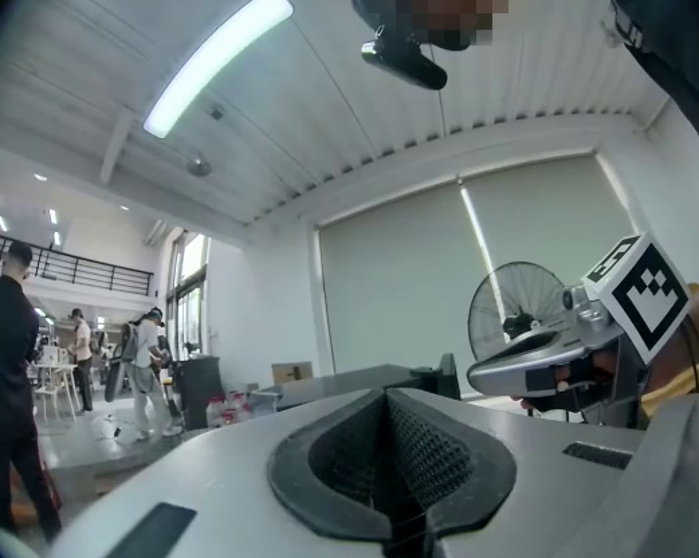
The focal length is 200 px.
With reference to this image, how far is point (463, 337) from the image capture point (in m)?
1.611

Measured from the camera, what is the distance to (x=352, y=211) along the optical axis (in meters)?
2.341

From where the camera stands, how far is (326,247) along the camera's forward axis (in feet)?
8.113

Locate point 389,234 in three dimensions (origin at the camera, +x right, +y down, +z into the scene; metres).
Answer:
(0.427, -0.489, 2.126)

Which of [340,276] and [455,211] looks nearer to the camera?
[455,211]

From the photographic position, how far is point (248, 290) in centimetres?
272.6

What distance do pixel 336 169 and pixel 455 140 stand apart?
129.4cm

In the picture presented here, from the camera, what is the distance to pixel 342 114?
58.08 inches

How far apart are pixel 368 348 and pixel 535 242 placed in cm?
196.6

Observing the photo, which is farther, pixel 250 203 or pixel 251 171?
pixel 250 203

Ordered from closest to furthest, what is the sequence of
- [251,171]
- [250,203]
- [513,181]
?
[513,181]
[251,171]
[250,203]

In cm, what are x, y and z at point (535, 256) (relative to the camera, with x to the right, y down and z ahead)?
(169.0, -22.9, 139.9)

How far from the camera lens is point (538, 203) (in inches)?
56.00

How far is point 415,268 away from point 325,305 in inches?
42.80

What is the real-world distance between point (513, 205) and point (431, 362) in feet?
5.743

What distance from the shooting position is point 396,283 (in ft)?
6.548

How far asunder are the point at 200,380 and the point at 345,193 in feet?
9.254

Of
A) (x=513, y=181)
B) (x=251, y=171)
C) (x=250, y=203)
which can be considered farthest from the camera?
(x=250, y=203)

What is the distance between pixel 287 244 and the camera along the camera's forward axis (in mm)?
2529

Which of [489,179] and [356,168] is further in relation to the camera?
[356,168]

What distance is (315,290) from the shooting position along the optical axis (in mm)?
2259

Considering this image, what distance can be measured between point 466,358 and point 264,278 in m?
2.509

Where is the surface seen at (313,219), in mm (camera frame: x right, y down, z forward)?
(-455, -740, 2480)
